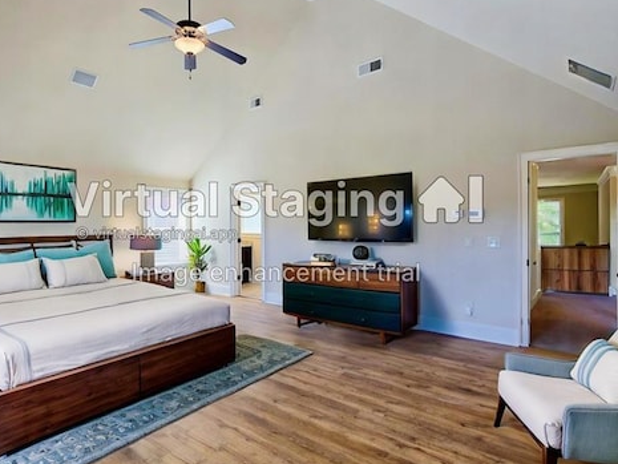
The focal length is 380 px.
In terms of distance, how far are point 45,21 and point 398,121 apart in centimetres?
414

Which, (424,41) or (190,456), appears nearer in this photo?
(190,456)

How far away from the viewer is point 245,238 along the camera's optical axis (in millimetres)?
9078

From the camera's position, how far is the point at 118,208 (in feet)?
20.0

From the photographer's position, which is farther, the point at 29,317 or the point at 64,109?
the point at 64,109

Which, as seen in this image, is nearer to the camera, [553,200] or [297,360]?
[297,360]

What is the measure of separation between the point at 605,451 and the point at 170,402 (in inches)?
106

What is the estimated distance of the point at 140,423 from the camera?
257 cm

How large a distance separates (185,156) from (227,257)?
203 centimetres

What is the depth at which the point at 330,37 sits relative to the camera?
5074mm

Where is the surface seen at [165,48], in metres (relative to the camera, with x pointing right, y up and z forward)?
(-1.83, 2.32, 4.60)

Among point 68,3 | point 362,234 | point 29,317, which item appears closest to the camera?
point 29,317

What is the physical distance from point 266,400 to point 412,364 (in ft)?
5.25

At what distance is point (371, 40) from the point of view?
4.91 meters

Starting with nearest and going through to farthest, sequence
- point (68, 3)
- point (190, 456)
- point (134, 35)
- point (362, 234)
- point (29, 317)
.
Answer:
point (190, 456), point (29, 317), point (68, 3), point (134, 35), point (362, 234)

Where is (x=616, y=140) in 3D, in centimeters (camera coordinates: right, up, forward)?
(294, 89, 390)

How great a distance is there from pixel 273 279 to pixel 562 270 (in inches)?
247

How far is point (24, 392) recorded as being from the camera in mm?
2212

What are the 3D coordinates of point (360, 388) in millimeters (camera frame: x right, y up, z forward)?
(425, -1333, 3265)

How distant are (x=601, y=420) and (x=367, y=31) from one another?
15.0 feet

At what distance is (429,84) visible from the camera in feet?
15.6

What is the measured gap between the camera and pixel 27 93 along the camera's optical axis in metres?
4.14

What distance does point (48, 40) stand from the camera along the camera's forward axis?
374cm
